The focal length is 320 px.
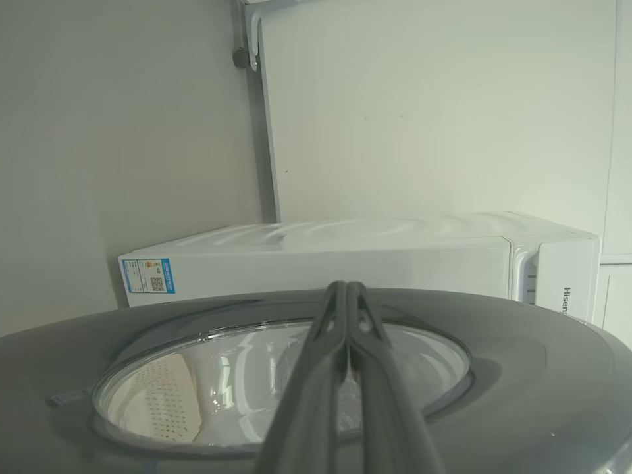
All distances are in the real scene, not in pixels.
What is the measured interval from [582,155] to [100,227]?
3.491ft

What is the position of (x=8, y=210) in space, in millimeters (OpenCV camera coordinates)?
(-392, -33, 427)

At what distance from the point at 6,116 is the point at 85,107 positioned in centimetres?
12.4

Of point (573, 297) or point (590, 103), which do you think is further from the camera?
point (590, 103)

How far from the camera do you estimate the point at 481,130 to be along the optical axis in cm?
80.3

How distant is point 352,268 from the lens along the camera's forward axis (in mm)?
425

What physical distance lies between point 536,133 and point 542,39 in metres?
0.22

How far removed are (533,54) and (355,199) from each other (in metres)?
0.56

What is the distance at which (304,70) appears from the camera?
0.89 meters

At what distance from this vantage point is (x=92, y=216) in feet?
1.79

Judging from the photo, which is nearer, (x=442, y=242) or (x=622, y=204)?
(x=442, y=242)

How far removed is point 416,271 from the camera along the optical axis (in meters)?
0.41

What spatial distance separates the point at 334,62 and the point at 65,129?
63.3 cm

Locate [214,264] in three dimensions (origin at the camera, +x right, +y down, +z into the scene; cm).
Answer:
(-14.3, 4.0, 47.4)

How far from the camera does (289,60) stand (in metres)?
0.90

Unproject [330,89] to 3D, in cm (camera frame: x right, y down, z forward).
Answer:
(4.2, -39.5, 88.3)

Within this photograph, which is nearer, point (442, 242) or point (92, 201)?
point (442, 242)

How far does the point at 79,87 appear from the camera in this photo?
1.750 ft

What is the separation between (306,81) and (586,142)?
737 millimetres

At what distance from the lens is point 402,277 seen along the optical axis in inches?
16.32

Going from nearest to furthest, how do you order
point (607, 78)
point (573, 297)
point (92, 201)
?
point (573, 297) → point (92, 201) → point (607, 78)

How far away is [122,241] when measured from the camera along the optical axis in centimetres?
59.9

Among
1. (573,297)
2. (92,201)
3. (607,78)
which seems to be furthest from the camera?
(607,78)
